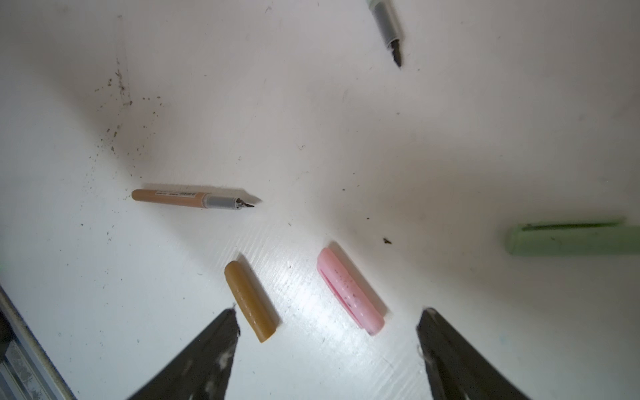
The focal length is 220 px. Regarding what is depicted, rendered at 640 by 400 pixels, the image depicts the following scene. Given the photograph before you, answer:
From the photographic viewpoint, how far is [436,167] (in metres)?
0.144

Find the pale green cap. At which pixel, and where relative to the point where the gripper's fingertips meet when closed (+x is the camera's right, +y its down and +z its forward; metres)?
(571, 239), offset (0.130, -0.029, 0.024)

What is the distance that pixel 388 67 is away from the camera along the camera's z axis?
154 mm

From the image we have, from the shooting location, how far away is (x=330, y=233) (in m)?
0.161

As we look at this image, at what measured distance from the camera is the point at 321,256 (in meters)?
0.154

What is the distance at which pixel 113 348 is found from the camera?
0.210 meters

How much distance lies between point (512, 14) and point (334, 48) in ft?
0.366

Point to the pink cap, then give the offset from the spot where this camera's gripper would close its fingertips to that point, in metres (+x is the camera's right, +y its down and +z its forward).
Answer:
(349, 292), offset (0.015, 0.008, 0.049)

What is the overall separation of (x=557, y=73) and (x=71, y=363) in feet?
1.503

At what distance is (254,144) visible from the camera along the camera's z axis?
17.9 centimetres

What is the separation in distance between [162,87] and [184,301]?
18.0cm

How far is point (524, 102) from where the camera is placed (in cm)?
13.3

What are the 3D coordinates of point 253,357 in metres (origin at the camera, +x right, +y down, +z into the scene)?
(-0.055, 0.117, 0.173)

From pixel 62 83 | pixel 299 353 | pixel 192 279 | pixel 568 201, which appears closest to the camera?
pixel 568 201

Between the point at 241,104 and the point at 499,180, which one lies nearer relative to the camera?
the point at 499,180

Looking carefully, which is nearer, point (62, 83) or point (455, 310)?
point (455, 310)

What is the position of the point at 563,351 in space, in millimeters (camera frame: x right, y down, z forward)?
(133, 81, 125)

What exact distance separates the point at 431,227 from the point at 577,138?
91mm

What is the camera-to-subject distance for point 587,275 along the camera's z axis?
0.404ft
